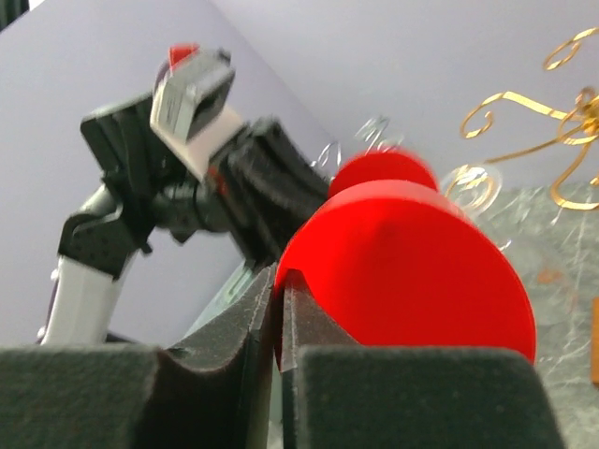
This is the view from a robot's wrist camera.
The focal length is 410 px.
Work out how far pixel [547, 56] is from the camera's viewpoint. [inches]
It's roughly 23.2 inches from the lens.

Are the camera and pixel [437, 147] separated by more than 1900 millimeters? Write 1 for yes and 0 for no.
0

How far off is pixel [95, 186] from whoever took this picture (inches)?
Roughly 32.3 inches from the viewpoint.

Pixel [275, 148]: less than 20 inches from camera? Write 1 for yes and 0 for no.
1

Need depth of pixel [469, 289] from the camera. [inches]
Roughly 5.3 inches.

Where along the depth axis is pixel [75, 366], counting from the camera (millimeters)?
Estimated at 32 millimeters.

